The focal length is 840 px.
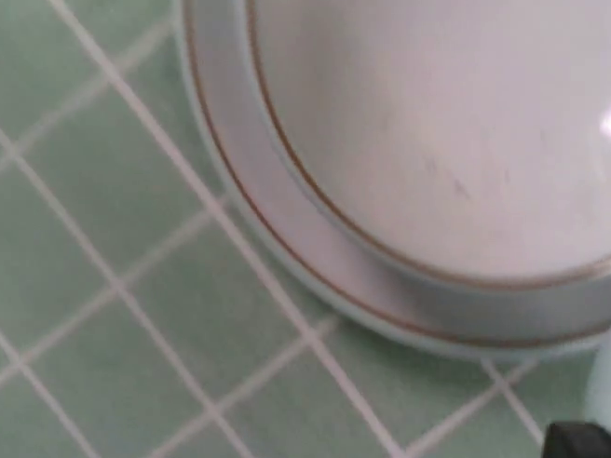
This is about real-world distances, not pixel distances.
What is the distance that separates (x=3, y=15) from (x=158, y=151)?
0.059 metres

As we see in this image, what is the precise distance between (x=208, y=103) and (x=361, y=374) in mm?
95

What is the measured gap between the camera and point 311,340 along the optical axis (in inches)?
10.22

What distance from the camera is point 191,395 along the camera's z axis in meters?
0.261

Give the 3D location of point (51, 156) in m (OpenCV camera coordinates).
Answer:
(-0.076, -0.021, 0.255)

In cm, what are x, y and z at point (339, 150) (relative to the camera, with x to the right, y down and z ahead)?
(1.0, -2.3, 24.3)

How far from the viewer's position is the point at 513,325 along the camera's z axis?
0.241m

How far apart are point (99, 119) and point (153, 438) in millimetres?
100

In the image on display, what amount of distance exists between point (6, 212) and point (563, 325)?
0.168 m

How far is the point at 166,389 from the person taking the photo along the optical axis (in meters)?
0.261

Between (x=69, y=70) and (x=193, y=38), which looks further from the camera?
(x=69, y=70)

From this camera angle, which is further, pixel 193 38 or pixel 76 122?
pixel 76 122

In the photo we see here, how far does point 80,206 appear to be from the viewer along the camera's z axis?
0.257 metres

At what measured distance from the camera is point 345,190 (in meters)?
0.243

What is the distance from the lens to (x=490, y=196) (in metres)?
0.246

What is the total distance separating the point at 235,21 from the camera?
0.781 feet

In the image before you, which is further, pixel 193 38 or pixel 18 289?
pixel 18 289

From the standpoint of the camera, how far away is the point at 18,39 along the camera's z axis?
0.252m

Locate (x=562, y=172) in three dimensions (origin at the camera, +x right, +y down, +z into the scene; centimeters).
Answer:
(7.4, -1.6, 24.5)

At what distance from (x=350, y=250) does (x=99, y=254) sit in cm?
7.7

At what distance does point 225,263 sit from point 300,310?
0.027 meters
